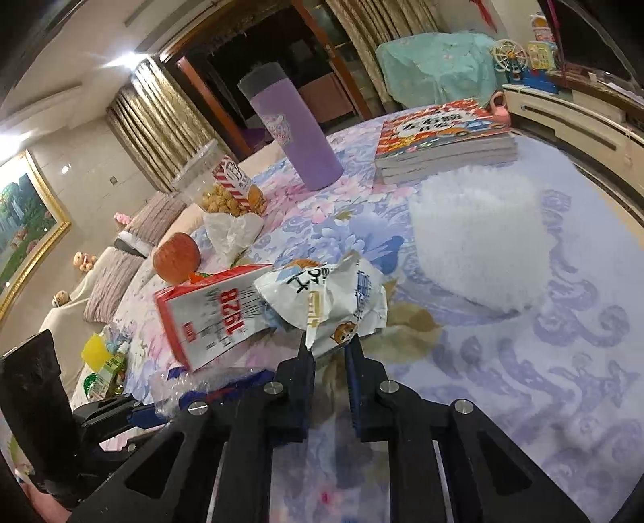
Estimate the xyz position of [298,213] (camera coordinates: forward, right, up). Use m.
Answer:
(0.316, -0.038, 0.083)

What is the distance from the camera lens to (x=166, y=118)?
1833 millimetres

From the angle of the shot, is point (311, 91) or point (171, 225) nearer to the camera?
point (171, 225)

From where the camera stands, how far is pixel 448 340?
11.3cm

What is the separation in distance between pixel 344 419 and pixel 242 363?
0.097 m

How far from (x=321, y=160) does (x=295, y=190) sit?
83 millimetres

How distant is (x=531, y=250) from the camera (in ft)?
0.283

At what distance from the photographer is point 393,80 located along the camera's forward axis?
1.580 m

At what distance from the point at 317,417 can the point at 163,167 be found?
10.296ft

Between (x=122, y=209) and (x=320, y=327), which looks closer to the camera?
(x=320, y=327)

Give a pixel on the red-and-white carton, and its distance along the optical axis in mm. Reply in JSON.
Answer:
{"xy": [213, 318], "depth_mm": 141}

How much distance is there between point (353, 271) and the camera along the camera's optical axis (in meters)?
0.126

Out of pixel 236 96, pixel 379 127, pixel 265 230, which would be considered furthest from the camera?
pixel 236 96

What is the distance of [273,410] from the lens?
7.1 centimetres

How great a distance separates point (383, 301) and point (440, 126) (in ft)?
0.823

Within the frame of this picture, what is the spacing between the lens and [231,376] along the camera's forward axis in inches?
4.99

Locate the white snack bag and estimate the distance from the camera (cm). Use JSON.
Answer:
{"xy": [322, 298], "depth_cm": 11.2}

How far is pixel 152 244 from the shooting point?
5.921 feet

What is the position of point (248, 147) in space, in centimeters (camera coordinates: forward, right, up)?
(241.8, -87.7, 145.4)
